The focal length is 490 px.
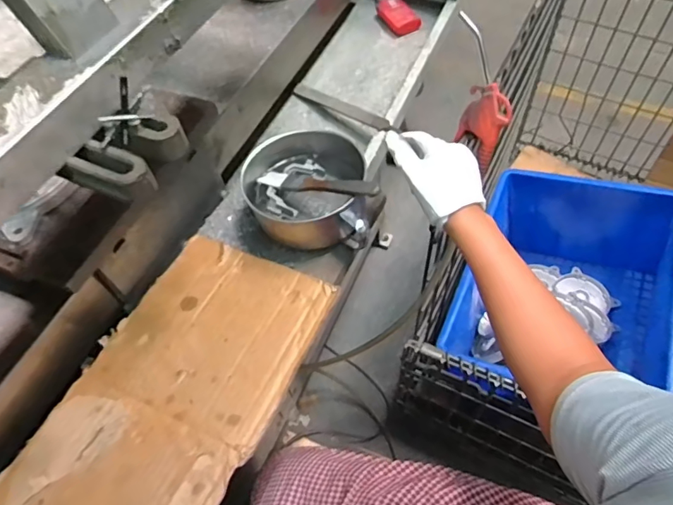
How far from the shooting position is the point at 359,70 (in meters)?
0.913

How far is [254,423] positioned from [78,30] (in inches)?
14.71

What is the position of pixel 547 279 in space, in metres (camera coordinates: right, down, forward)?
(0.570, 0.072, 1.258)

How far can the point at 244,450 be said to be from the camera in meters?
0.483

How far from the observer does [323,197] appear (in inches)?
25.20

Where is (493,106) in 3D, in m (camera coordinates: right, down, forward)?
(0.186, -0.172, 0.558)

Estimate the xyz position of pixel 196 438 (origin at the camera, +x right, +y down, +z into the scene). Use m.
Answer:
(-0.135, 0.182, 0.491)

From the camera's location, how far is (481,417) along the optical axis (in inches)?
36.97

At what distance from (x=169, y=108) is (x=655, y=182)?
1508 millimetres

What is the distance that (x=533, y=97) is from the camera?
1.475 meters

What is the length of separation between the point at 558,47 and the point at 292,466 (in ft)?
4.151

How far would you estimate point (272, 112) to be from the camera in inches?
32.58

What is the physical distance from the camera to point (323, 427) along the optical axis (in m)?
1.247

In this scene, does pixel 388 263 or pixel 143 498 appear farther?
pixel 388 263

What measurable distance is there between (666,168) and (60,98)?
163.8 centimetres

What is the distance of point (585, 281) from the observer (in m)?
1.220

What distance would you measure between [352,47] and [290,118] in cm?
21.9

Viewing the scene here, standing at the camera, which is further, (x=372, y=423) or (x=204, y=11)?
(x=372, y=423)

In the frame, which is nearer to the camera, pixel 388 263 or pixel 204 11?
pixel 204 11

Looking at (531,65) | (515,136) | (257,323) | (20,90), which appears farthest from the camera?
(515,136)

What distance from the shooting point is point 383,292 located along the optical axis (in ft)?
4.902

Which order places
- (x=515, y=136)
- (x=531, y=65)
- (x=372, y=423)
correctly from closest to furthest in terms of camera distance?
(x=372, y=423), (x=531, y=65), (x=515, y=136)

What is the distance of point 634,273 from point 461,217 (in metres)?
0.956
